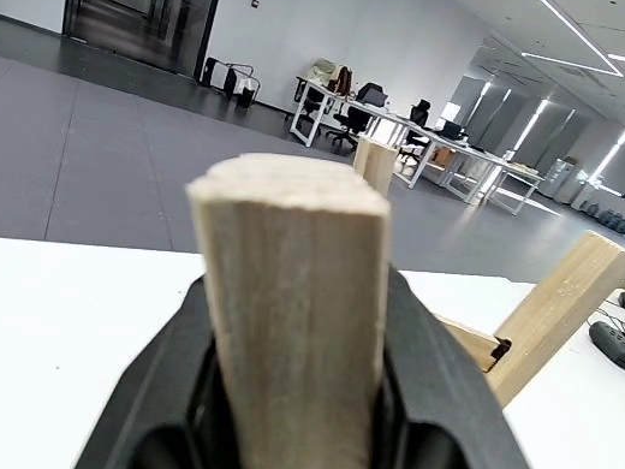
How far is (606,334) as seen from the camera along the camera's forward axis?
0.687 metres

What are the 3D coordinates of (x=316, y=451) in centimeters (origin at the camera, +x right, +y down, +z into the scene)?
(0.1, 3.8, 6.2)

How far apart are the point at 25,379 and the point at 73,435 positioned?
5.7 cm

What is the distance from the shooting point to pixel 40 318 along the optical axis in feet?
0.986

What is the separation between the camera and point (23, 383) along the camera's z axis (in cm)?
25.0

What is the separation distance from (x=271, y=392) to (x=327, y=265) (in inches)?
0.95

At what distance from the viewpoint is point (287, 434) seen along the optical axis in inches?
2.42

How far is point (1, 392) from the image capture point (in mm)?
239

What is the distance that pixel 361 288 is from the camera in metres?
0.053

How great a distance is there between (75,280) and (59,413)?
144 mm

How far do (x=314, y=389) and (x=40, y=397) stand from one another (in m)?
0.276

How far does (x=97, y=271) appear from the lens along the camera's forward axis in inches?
14.66

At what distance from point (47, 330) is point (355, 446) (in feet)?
1.052

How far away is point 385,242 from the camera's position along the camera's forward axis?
0.173 ft

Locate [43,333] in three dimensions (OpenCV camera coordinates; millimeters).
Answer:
(-209, 78, 289)

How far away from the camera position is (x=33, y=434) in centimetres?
22.4

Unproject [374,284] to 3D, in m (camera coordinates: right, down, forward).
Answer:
(0.009, 0.007, 0.053)

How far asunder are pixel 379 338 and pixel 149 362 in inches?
1.49
